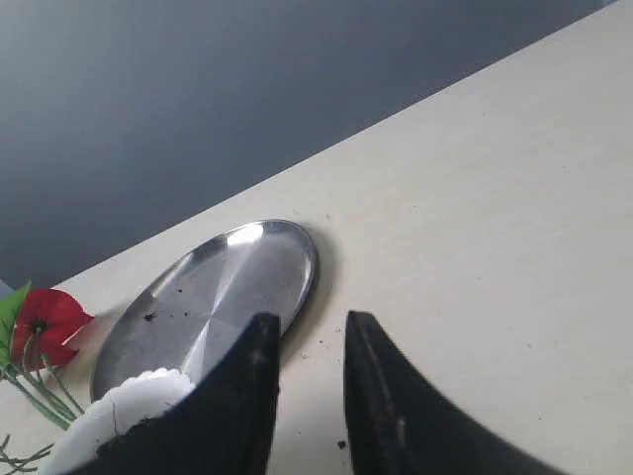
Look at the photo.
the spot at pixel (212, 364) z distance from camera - 43.3 cm
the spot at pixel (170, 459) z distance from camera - 6.1 cm
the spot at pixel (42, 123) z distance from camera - 97.0 cm
